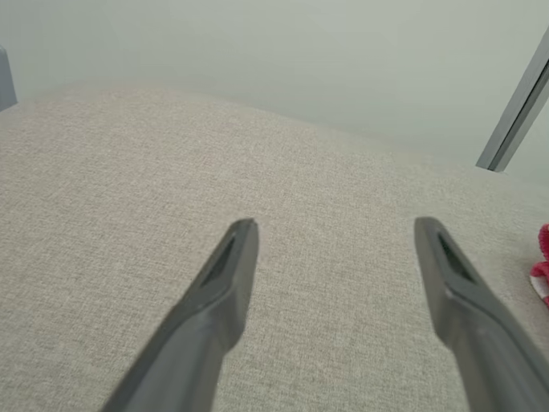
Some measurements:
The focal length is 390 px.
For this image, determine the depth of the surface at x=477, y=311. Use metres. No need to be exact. Looks like 0.07 meters.
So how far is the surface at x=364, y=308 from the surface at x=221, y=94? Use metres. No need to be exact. Around 0.62 meters, point to point.
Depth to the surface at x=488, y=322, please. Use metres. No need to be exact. The depth is 0.06 meters.
